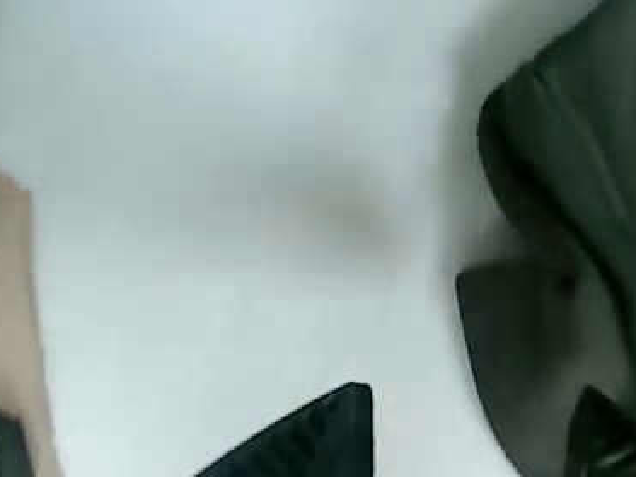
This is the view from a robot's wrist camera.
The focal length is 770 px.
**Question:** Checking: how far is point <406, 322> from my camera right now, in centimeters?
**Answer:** I'd say 15.2 cm.

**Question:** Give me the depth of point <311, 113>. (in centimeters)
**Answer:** 14.9 cm or so.

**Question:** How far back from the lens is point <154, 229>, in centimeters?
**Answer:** Looks like 15.3 cm.

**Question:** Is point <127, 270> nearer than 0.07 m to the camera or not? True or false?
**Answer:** false

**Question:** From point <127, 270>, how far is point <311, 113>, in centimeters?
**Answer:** Estimated: 4.6 cm.

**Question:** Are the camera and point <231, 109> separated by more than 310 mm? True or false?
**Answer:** false

